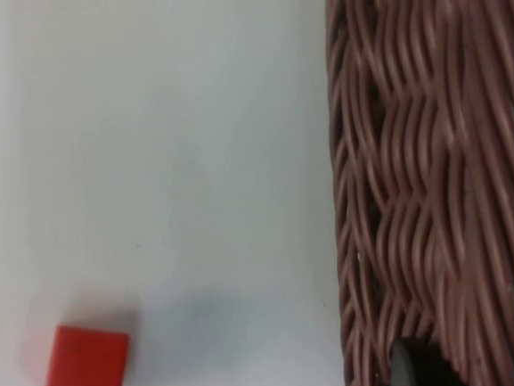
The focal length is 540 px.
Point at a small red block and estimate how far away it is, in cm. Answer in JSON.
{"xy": [88, 358], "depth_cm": 22.5}
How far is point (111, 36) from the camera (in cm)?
28.2
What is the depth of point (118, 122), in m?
0.275
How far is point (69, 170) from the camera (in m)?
0.263
